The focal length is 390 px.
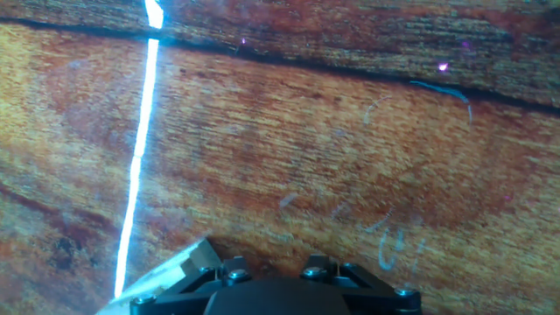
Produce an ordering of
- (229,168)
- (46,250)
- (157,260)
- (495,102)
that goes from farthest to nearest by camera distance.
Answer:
(46,250)
(157,260)
(229,168)
(495,102)

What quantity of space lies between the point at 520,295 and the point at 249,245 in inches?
7.48

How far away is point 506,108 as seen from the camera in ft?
0.80

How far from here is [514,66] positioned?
23.8cm

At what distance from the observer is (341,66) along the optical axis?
26.6cm

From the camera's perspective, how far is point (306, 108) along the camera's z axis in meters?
0.28

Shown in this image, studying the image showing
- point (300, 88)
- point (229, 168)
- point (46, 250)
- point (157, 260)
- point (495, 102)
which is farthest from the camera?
point (46, 250)

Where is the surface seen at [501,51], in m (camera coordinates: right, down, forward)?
(0.131, -0.061, 0.238)

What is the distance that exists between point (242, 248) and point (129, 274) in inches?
4.45

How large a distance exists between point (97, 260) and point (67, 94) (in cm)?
14.8

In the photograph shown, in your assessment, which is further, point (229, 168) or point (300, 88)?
point (229, 168)

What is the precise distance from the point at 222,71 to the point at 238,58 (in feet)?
0.05

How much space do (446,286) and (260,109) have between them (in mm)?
179

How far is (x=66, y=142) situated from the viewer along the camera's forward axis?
34.1cm

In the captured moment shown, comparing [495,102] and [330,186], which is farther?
[330,186]

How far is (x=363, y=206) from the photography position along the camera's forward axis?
0.916ft

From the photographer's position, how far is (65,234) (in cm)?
36.0

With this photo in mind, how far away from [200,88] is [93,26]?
10.3cm

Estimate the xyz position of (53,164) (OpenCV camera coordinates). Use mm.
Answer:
(-201, 9, 349)

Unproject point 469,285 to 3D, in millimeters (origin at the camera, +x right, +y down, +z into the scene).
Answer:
(126, 89, 269)

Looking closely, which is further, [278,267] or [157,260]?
[157,260]

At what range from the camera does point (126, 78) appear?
313 mm

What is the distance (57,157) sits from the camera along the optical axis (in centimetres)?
34.7
